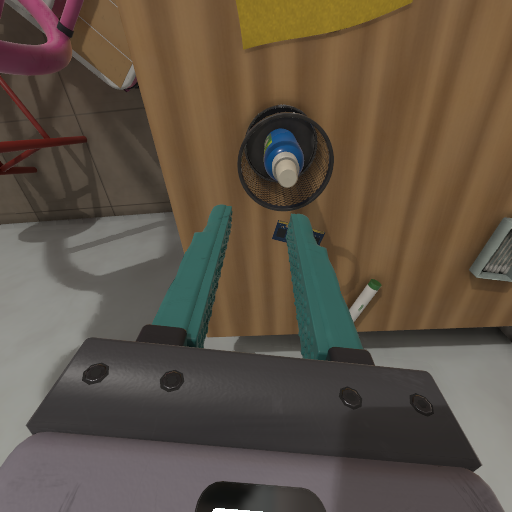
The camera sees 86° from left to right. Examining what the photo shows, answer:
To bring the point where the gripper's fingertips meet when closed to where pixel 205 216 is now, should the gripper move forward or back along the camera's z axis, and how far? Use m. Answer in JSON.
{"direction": "forward", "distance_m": 0.199}

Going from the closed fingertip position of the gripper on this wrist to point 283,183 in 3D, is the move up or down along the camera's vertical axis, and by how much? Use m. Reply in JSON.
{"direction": "up", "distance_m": 0.034}

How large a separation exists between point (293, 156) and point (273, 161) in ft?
0.056

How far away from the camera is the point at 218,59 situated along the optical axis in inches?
10.77

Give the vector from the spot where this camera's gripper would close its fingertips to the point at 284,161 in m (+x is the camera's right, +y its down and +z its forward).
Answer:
(0.020, -0.054, 0.049)

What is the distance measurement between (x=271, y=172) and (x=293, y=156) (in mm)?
26

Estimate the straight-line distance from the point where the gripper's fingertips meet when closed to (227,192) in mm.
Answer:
194

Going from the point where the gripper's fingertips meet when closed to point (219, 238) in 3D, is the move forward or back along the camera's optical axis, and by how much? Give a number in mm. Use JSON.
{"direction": "back", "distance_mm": 40}

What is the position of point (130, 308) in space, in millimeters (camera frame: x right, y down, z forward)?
(-347, 145, 753)

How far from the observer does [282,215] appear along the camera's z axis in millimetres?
362

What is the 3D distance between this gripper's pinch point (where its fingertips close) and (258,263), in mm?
240

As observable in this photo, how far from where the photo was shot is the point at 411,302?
17.16 inches

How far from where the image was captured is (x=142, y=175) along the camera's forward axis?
124.4cm

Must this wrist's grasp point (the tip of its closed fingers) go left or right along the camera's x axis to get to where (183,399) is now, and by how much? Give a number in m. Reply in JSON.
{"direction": "left", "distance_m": 0.016}

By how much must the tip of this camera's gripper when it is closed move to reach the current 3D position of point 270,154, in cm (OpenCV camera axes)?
(1.0, -6.7, 6.9)

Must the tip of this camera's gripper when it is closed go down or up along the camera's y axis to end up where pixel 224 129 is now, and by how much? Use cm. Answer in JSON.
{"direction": "up", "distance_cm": 12.2}

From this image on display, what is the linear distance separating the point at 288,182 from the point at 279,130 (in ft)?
0.370

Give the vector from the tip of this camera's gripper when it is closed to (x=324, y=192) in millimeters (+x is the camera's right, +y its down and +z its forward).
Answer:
(84, -59, 177)

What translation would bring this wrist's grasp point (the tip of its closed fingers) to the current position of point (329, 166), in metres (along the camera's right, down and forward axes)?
(0.060, -0.056, 0.066)

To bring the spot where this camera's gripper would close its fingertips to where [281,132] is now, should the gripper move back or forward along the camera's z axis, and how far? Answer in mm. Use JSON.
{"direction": "forward", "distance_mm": 109}
